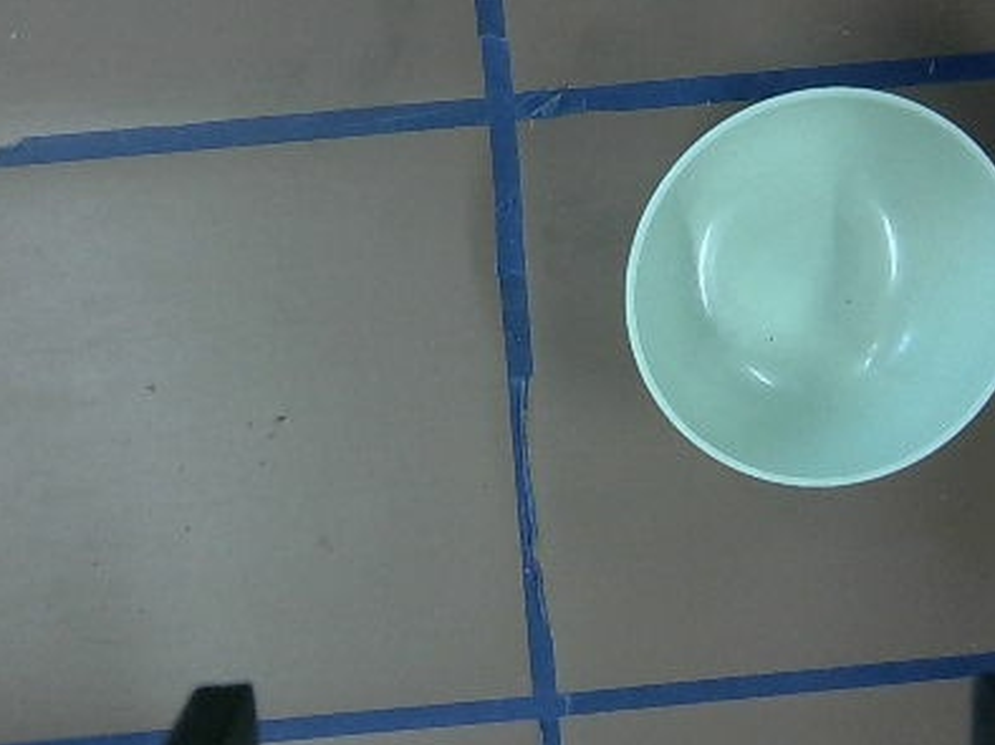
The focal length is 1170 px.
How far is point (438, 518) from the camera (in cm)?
45.8
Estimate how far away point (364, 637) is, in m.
0.466
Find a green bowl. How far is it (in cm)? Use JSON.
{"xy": [832, 268], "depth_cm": 43.9}
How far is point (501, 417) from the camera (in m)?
0.451
